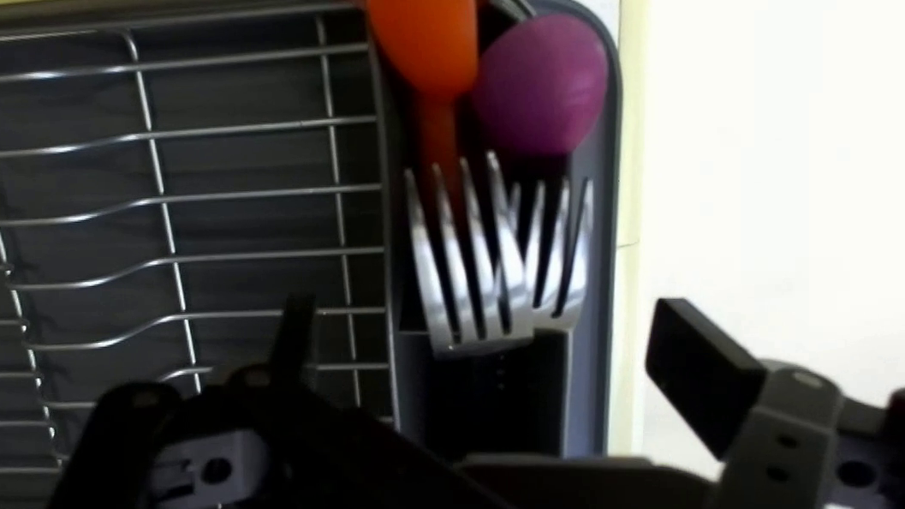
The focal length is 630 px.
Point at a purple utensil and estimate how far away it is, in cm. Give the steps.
Pixel: (540, 83)
Endpoints: (473, 85), (607, 85)
Span in pixels = 607 - 473 = 134 px
True span ≈ 3.2 cm
Distance = focal length × true span / span in pixels = 630 × 3.2 / 134 = 15.0 cm
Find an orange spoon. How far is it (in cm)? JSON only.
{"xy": [425, 23], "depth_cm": 14.8}
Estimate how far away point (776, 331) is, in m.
0.353
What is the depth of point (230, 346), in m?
0.327
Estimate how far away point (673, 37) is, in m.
0.309
